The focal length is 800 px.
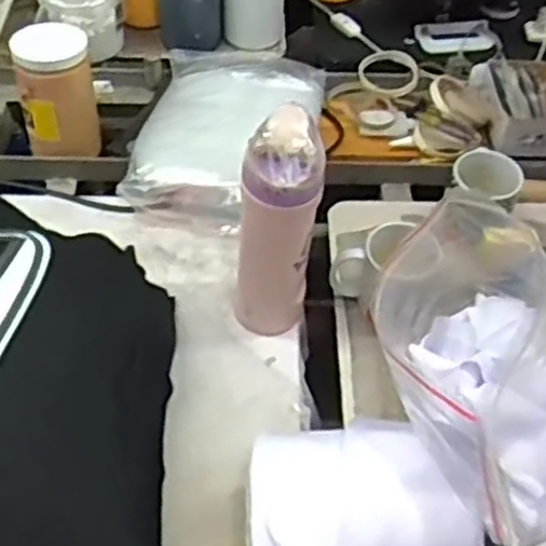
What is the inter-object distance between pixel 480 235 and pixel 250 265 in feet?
0.856

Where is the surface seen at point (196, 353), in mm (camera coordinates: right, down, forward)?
(-85, 90, 904)

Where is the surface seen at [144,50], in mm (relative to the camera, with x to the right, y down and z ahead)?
(-200, -345, 1215)

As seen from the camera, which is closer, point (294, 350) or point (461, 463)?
point (461, 463)

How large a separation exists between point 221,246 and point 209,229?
27mm

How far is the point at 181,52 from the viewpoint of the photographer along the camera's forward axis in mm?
1155

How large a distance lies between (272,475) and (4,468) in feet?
0.686

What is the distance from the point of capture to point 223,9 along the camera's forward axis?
1204mm

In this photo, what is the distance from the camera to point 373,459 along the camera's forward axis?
0.663 m

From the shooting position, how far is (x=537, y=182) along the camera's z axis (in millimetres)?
1082

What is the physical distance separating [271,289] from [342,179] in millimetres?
334

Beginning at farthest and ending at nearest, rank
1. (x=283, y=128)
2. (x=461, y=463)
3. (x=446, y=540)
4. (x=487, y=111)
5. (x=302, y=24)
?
(x=302, y=24)
(x=487, y=111)
(x=283, y=128)
(x=446, y=540)
(x=461, y=463)

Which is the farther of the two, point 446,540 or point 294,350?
point 294,350

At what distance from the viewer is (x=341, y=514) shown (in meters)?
0.624

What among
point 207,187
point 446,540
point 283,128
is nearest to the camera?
point 446,540

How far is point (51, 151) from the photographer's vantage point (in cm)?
106.0

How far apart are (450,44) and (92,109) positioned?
1.898ft

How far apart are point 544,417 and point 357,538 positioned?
168 mm

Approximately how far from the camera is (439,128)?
1105mm

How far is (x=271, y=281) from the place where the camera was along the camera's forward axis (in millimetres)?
851

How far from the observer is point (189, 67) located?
1.157 m

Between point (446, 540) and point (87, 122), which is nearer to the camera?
point (446, 540)

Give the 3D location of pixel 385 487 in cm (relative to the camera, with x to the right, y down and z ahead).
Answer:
(8.9, 16.9, 64.3)
